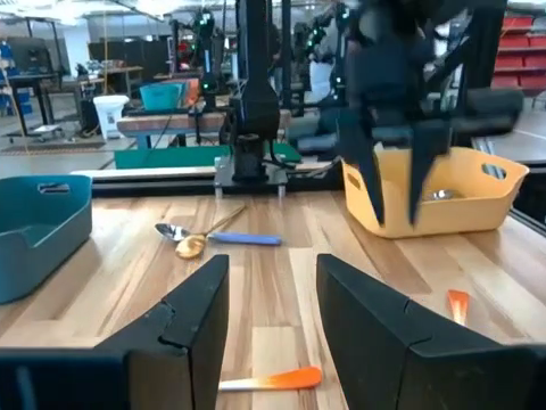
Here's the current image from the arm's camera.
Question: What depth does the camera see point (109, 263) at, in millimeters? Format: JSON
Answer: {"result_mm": 426}

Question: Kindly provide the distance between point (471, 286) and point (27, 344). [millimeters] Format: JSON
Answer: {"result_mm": 420}

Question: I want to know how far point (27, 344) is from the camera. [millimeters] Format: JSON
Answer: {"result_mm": 299}

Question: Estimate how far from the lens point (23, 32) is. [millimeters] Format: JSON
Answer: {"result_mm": 4352}

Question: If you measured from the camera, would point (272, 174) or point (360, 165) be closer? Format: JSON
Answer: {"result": "point (360, 165)"}

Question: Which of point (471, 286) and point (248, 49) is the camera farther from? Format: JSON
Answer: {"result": "point (248, 49)"}

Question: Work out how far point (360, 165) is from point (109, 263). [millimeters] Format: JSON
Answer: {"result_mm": 307}

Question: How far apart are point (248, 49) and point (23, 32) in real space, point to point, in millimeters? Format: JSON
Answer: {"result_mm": 5260}

